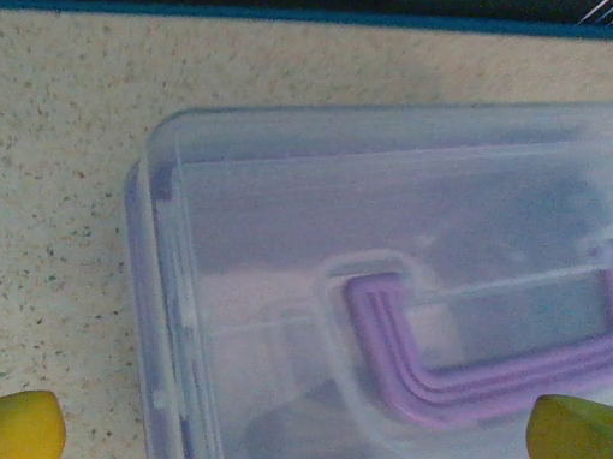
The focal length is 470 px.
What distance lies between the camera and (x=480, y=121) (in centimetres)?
35.3

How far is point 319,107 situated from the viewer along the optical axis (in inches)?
12.41

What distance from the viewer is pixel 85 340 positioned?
0.23 m

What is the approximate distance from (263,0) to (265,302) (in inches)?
8.46

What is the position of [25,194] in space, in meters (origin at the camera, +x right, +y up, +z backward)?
(-0.150, 0.019, -0.244)

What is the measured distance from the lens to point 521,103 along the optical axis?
1.229ft

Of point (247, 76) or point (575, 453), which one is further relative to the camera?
point (247, 76)

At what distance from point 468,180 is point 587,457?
10.73 inches

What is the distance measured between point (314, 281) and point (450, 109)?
0.17 metres

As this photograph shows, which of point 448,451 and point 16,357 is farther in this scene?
point 448,451

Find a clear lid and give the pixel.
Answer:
(382, 321)

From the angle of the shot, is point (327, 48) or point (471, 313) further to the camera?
point (327, 48)

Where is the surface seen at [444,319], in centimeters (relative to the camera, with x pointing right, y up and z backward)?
(8.7, -5.7, -29.6)

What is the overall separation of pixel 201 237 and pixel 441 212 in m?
0.16

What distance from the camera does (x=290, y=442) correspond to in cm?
25.0

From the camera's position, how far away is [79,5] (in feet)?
0.93

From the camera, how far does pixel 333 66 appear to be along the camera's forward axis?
1.079 feet

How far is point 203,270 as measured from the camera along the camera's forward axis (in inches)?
10.11
